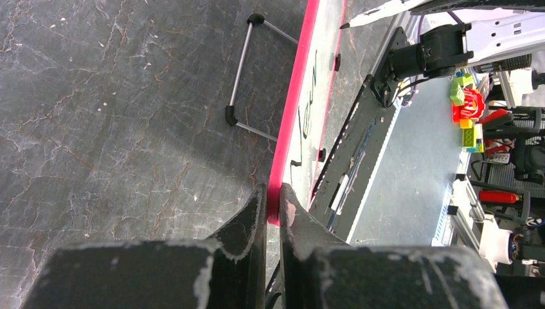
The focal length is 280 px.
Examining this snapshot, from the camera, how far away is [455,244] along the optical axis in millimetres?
845

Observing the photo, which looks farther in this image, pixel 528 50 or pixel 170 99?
pixel 528 50

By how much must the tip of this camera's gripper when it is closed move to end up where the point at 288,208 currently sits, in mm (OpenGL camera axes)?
(6, -2, 43)

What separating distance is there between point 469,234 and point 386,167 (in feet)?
1.648

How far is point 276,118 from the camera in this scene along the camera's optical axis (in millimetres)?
395

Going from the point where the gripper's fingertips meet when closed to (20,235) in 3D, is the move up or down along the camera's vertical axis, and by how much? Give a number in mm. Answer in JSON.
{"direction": "down", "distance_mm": 46}

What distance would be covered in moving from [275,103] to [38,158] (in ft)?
0.879

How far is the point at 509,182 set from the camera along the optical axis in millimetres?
3638

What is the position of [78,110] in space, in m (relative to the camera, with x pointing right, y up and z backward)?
(-0.178, 0.040, -0.247)

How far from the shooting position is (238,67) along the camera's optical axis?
35.5cm

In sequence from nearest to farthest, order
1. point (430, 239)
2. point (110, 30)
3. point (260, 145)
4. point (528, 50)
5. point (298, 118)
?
1. point (298, 118)
2. point (110, 30)
3. point (260, 145)
4. point (528, 50)
5. point (430, 239)

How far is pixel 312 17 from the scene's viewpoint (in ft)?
0.497

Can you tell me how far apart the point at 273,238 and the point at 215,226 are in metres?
0.270

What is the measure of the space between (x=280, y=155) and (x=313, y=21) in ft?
0.250

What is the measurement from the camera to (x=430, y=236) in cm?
72.4

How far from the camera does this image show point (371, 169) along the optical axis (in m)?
0.546

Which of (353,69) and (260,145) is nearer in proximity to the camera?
(260,145)

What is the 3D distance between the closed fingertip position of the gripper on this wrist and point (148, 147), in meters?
0.190

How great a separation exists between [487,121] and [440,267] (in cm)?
119.9

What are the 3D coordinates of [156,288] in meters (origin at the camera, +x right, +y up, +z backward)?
(-0.014, -0.015, -0.032)

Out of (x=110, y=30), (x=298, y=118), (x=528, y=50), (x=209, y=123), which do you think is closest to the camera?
(x=298, y=118)

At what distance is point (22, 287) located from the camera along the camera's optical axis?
0.222m

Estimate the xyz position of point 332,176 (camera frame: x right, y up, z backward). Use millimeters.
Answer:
(95, -36, -472)

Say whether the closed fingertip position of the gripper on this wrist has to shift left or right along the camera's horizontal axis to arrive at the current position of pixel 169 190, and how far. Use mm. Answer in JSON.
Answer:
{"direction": "left", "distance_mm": 113}

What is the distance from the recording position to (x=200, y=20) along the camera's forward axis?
323 mm

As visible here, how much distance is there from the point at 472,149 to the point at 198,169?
3.096 ft

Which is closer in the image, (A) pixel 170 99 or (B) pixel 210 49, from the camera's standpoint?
(A) pixel 170 99
